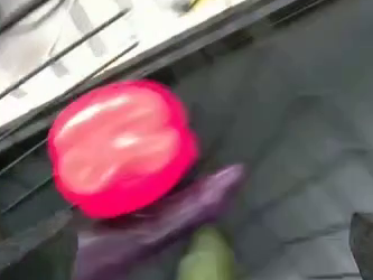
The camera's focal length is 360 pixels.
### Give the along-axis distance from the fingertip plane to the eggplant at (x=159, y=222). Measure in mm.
107

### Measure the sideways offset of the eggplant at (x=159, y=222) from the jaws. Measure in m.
left 0.026

